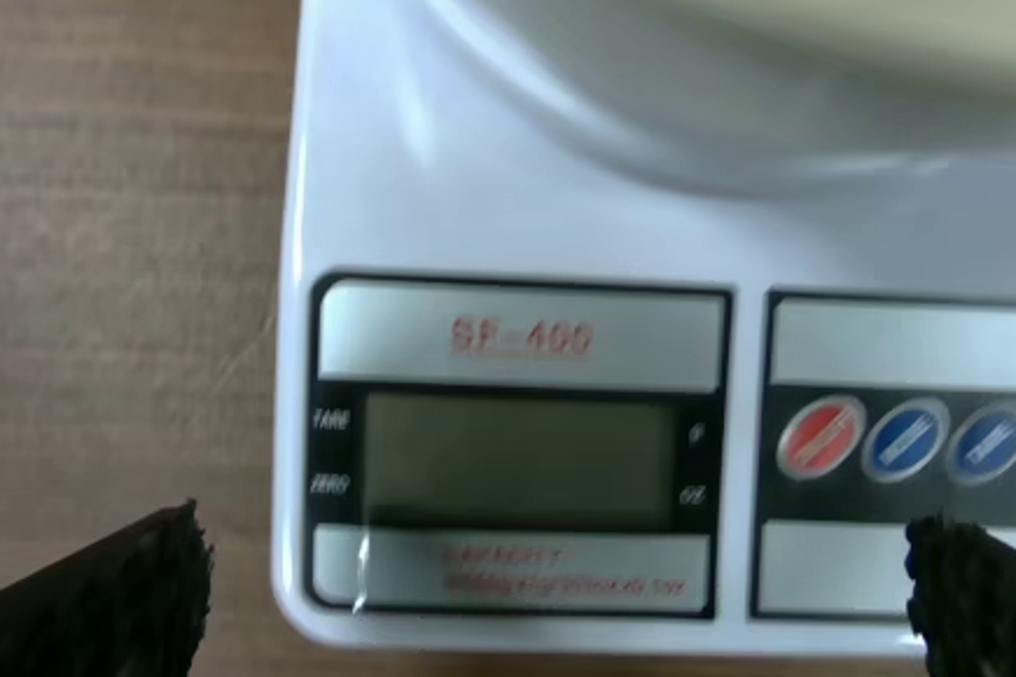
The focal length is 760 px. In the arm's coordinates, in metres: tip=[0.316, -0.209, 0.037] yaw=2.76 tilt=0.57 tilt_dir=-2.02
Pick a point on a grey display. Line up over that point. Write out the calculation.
Grey display: pixel (517, 461)
Spot straight below the gripper: (562, 517)
Error right in the picture ≈ -0.007 m
Error up in the picture ≈ 0.009 m
Picture right, in the arm's axes = (cos(yaw), sin(yaw)) = (cos(2.76), sin(2.76)) = (-0.928, 0.372)
Picture up, in the arm's axes = (-sin(yaw), cos(yaw)) = (-0.372, -0.928)
Move = error right × picture right + error up × picture up = -0.007 × (-0.928, 0.372) + 0.009 × (-0.372, -0.928) = (0.003, -0.011) m
New position = tip + move = (0.316, -0.209) + (0.003, -0.011) = (0.319, -0.220) m
Distance to move = √(0.003² + (-0.011)²) = 0.011 m
Lined up before moving (within 0.02 m)? 0.011 < 0.02, so yes
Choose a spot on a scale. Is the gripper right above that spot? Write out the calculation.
Scale: pixel (526, 173)
Spot straight below the gripper: (562, 517)
Error right in the picture ≈ -0.006 m
Error up in the picture ≈ 0.056 m
Picture right, in the arm's axes = (cos(yaw), sin(yaw)) = (cos(2.76), sin(2.76)) = (-0.928, 0.372)
Picture up, in the arm's axes = (-sin(yaw), cos(yaw)) = (-0.372, -0.928)
Move = error right × picture right + error up × picture up = -0.006 × (-0.928, 0.372) + 0.056 × (-0.372, -0.928) = (-0.015, -0.054) m
New position = tip + move = (0.316, -0.209) + (-0.015, -0.054) = (0.301, -0.263) m
Distance to move = √((-0.015)² + (-0.054)²) = 0.056 m
Lined up (within 0.02 m)? 0.056 ≥ 0.02, so no
